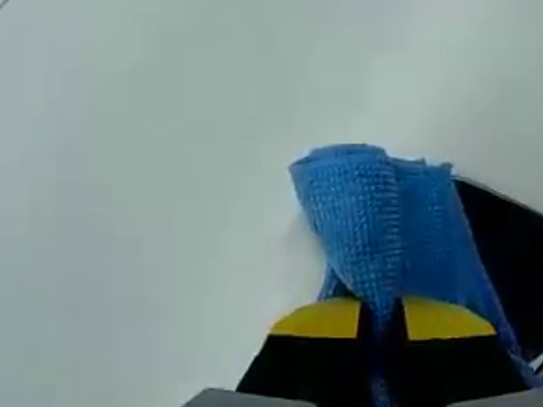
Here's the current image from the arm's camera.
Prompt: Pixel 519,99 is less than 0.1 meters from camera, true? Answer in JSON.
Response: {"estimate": false}

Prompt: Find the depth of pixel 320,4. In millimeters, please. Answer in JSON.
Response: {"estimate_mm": 189}

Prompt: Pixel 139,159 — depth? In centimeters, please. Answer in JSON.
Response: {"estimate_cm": 17.8}

